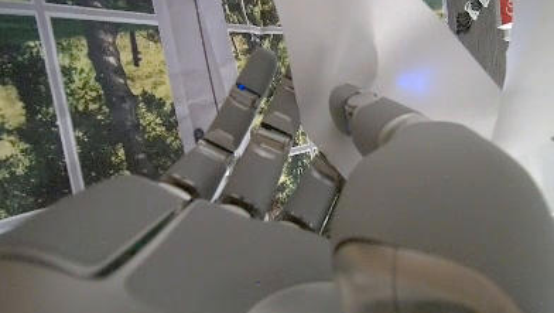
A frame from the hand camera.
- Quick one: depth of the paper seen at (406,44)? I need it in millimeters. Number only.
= 127
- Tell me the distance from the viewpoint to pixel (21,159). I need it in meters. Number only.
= 0.377
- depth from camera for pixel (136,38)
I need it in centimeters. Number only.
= 43.5
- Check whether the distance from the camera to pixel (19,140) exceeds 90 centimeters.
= no
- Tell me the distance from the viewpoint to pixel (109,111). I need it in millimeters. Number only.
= 418
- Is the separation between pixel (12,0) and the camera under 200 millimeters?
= no
